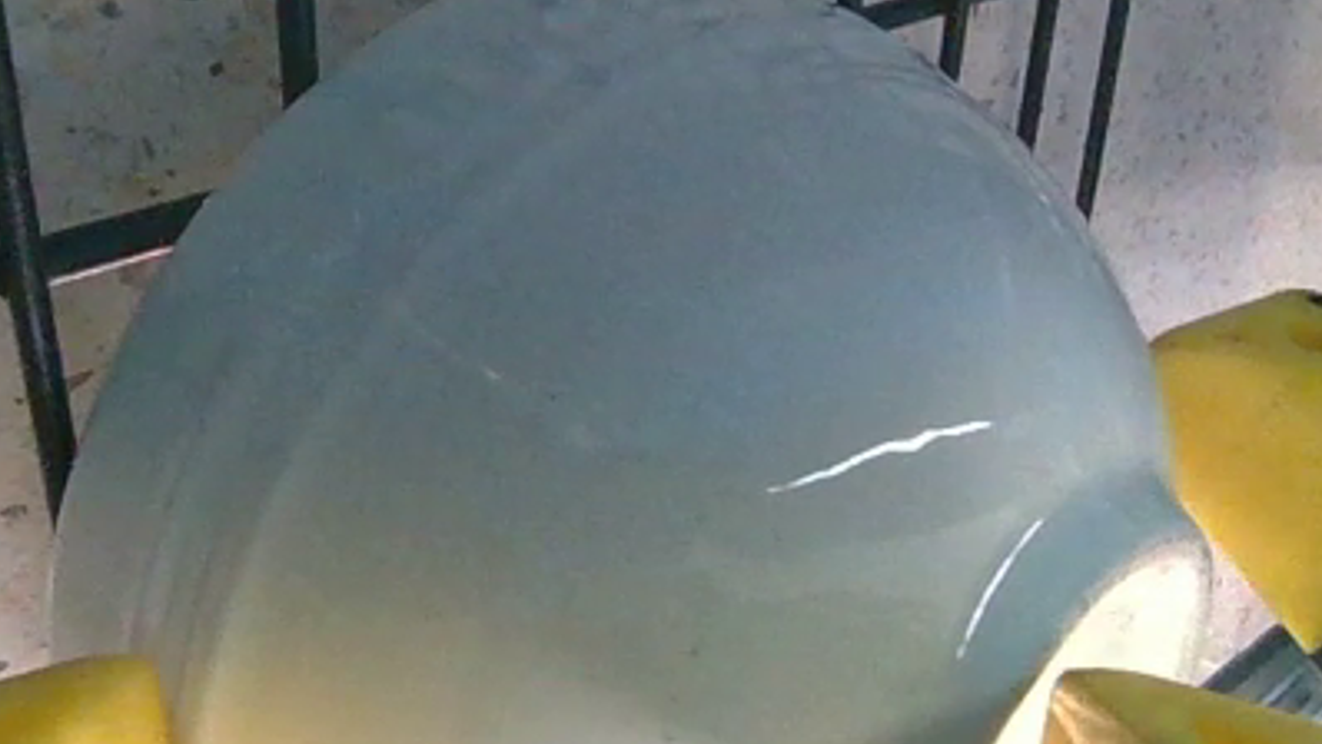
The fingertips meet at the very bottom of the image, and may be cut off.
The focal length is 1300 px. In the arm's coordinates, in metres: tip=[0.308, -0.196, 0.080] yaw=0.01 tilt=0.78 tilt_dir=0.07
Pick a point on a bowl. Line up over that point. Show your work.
Bowl: at (619, 486)
Spot straight below the gripper: (602, 735)
Gap right in the image ≈ -0.001 m
Gap up in the image ≈ 0.022 m
Image right, in the arm's axes = (cos(yaw), sin(yaw)) = (cos(0.01), sin(0.01)) = (1.000, 0.010)
Image up, in the arm's axes = (-sin(yaw), cos(yaw)) = (-0.010, 1.000)
Move = gap right · image right + gap up · image up = -0.001 · (1.000, 0.010) + 0.022 · (-0.010, 1.000) = (-0.001, 0.022) m
New position = tip + move = (0.308, -0.196) + (-0.001, 0.022) = (0.307, -0.174) m
Length of the move = √((-0.001)² + 0.022²) = 0.022 m
Already lined up (within 0.02 m)? 0.022 ≥ 0.02, so no
